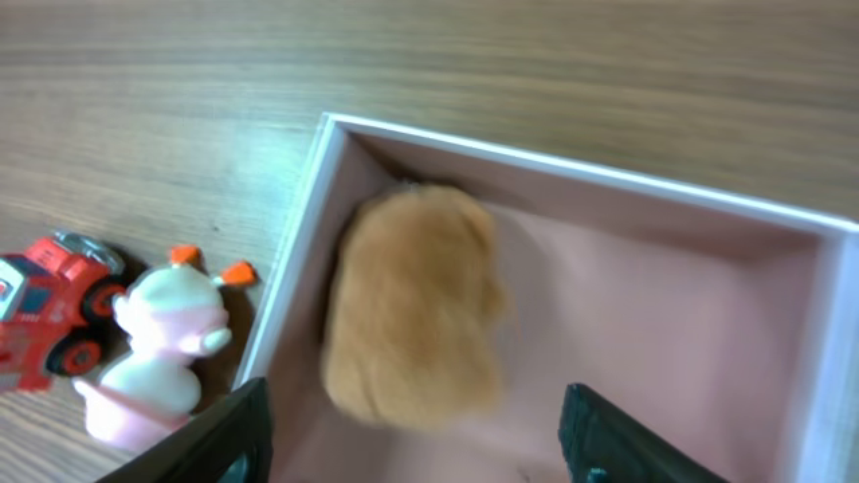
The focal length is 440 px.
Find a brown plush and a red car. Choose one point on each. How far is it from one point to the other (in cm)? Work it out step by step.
Brown plush: at (410, 364), depth ≈ 16.6 cm
Red car: at (61, 281), depth ≈ 26.3 cm
Offset across the image ≈ 21.8 cm
Depth offset = 26.3 - 16.6 = 9.7 cm
Straight-line distance = √(offset across the image² + depth offset²) = √(21.8² + 9.7²) = 23.9 cm
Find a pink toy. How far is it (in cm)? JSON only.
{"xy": [171, 314], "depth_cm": 24.6}
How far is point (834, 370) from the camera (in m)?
0.15
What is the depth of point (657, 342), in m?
0.22
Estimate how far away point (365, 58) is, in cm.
29.2
